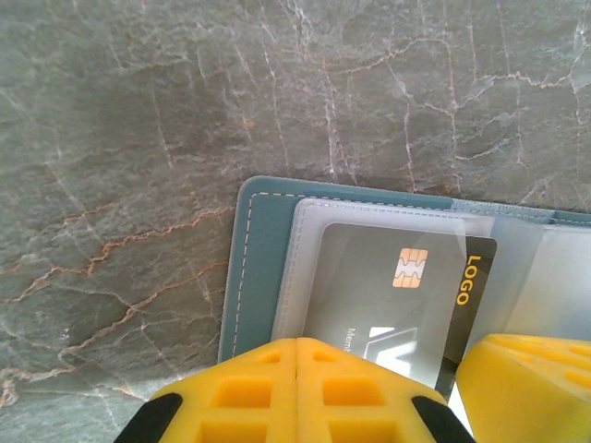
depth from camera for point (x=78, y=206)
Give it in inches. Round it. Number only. 3
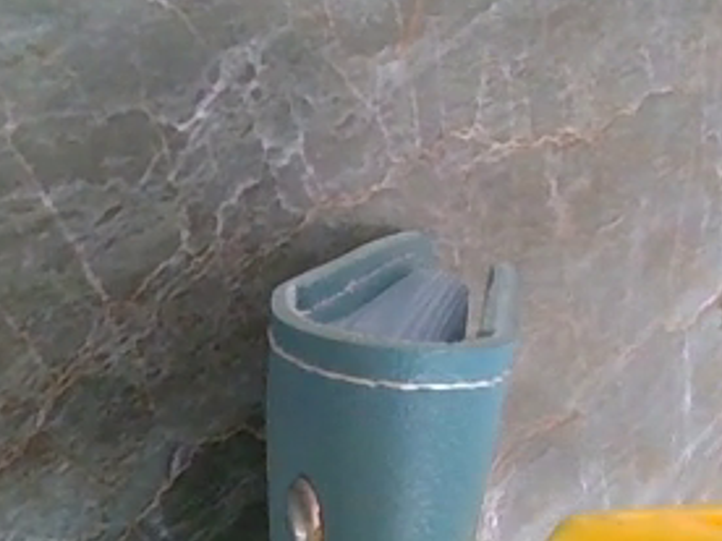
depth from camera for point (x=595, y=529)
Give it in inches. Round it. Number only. 6
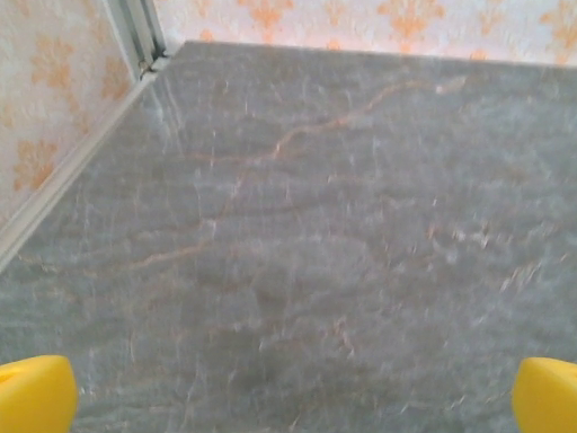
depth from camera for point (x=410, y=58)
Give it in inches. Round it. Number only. 17
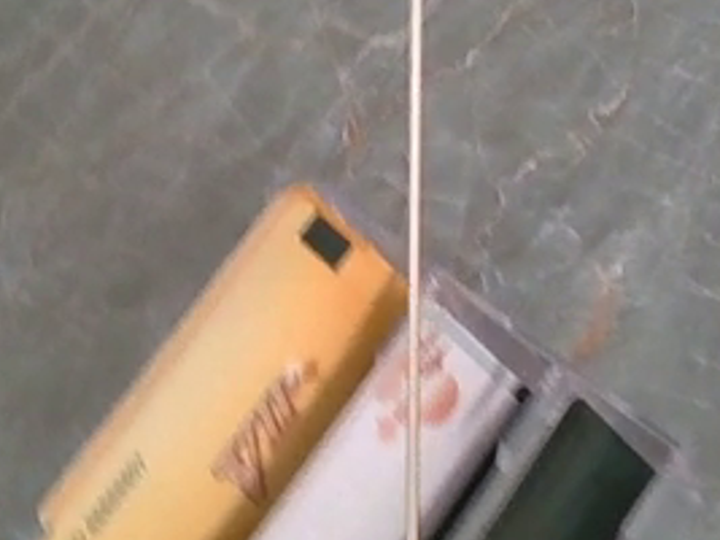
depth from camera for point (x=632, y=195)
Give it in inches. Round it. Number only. 12
